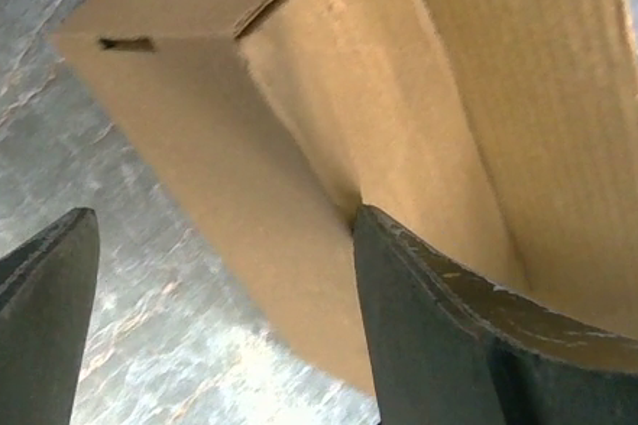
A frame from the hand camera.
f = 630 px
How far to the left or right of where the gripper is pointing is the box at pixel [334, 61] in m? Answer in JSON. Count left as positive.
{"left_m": -0.024}
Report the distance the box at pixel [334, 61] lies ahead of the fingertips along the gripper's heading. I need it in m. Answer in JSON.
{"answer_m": 0.019}
